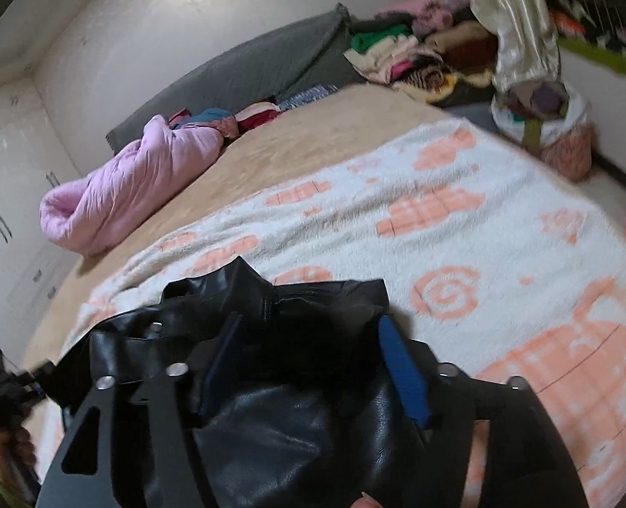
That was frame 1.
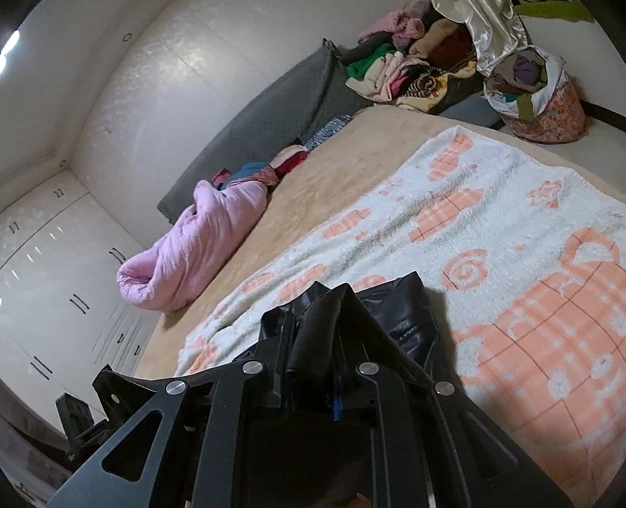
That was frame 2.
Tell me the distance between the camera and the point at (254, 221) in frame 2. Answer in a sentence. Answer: Relative to the camera, the point at (254, 221) in frame 2 sits at a depth of 122 centimetres.
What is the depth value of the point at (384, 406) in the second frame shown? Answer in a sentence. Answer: In camera coordinates, the point at (384, 406) in the second frame shown has a depth of 6 centimetres.
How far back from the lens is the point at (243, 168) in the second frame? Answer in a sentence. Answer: The distance from the camera to the point at (243, 168) in the second frame is 148 centimetres.
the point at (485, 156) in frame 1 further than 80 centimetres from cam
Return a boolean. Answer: false
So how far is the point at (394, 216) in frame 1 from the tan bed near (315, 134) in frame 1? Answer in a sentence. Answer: The estimated distance from the tan bed near (315, 134) in frame 1 to the point at (394, 216) in frame 1 is 58 centimetres.
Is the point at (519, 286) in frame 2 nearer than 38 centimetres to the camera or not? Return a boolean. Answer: true
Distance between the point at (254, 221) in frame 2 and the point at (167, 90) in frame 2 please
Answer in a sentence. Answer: The 3D distance between the point at (254, 221) in frame 2 and the point at (167, 90) in frame 2 comes to 181 centimetres.
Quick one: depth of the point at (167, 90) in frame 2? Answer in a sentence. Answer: The estimated depth of the point at (167, 90) in frame 2 from the camera is 168 centimetres.
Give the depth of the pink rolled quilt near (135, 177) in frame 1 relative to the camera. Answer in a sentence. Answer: Seen from the camera, the pink rolled quilt near (135, 177) in frame 1 lies at a depth of 79 centimetres.
